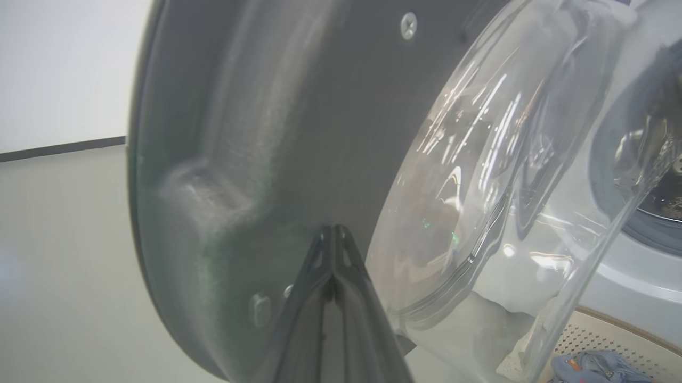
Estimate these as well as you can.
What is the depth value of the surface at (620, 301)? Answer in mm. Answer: 440 mm
